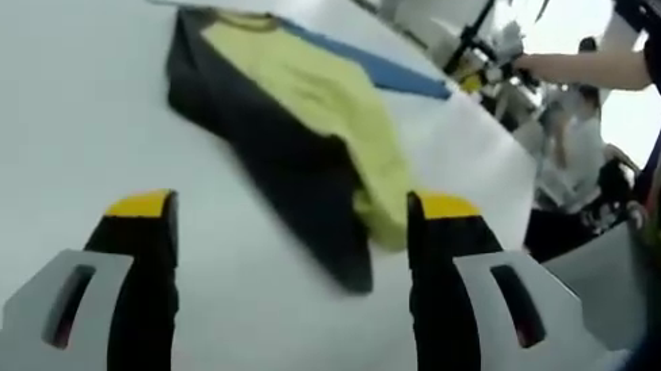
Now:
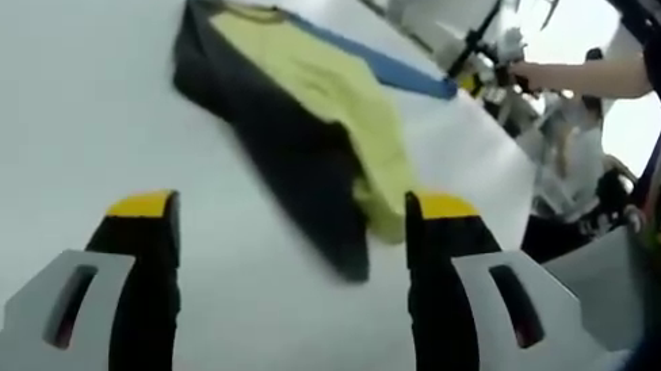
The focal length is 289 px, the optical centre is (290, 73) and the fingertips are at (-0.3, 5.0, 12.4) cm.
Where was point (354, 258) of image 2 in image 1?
[356, 270]
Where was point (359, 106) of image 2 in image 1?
[355, 114]
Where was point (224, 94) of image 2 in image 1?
[218, 109]
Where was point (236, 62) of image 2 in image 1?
[229, 76]
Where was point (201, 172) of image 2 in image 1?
[197, 183]
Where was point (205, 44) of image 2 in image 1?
[197, 57]
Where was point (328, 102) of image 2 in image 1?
[324, 111]
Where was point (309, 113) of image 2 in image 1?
[305, 126]
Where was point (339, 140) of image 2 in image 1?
[337, 152]
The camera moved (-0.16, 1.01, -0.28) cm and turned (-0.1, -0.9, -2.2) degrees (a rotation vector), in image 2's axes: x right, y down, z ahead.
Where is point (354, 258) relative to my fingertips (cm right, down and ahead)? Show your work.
Same point in image 1: (356, 270)
Lens distortion: too large to triangulate
Depth by eye ≈ 18.0 cm
Right of the camera ≈ 4.8 cm
Down from the camera ≈ 13.9 cm
Offset = (right, down, depth) - fingertips = (4.8, 13.9, 18.0) - (-0.3, 5.0, 12.4) = (5.1, 8.9, 5.6) cm
Between the fingers? no
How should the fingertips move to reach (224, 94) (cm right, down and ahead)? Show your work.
Same point in image 1: (218, 109)
Lens distortion: small
Corrected for the turn = (218, 109) rotated by (0.1, 0.9, 2.2) degrees = (222, 106)
Disparity in y = 106 - 94 = 12 px
Pixels from centre = 106 - 73 = 33 px
Depth = (focal length * move down - pixels from centre * move ahead) / disparity = (289 * 1.01 - 33 * (-0.28)) / 12 = (291.89 - (-9.24)) / 12 = 301.13 / 12 = 25.1 cm
Right of the camera ≈ -5.9 cm
Down from the camera ≈ 1.8 cm
Offset = (right, down, depth) - fingertips = (-5.9, 1.8, 25.1) - (-0.3, 5.0, 12.4) = (-5.6, -3.2, 12.7) cm
Between the fingers? no
